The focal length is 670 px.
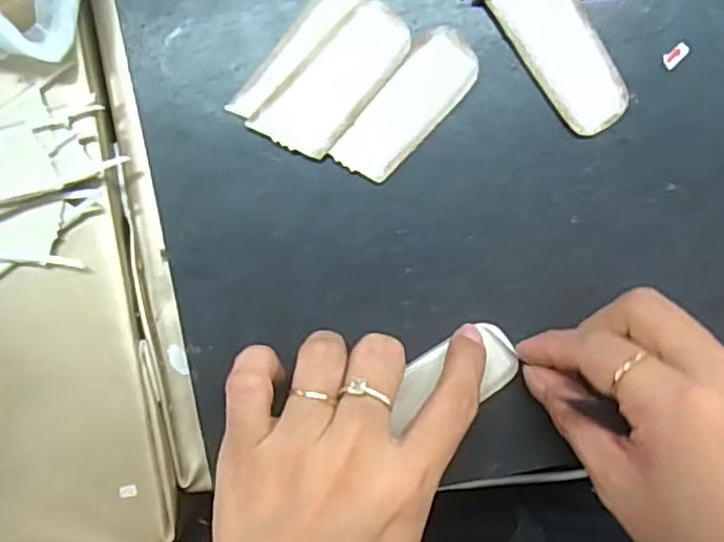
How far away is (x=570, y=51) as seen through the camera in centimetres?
28.1

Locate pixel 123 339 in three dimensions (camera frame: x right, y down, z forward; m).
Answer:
(-0.109, 0.031, 0.307)

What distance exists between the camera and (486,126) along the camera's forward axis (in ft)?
0.936

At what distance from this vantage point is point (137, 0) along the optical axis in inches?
11.23

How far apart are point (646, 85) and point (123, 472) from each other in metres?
0.286

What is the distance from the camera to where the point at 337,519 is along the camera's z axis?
0.720 feet

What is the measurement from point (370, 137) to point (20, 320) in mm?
179

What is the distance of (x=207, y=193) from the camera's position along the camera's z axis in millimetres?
287

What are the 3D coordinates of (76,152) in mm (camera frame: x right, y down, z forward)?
(-125, -52, 299)

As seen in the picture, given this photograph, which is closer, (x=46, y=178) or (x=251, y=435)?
(x=251, y=435)

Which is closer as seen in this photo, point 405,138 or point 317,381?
point 317,381

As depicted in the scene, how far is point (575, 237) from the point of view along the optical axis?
0.285 m

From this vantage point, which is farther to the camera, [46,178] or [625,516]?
[46,178]

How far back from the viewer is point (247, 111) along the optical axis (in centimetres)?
28.3

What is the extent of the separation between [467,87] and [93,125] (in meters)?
0.166

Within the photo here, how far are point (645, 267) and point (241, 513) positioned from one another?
0.192 meters

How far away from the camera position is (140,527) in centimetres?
30.3

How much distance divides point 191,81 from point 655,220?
0.669 ft

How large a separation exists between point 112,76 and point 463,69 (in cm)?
15.9

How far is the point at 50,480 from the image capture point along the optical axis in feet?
1.012

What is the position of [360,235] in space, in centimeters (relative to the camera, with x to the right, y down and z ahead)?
(-0.1, -1.5, 28.9)
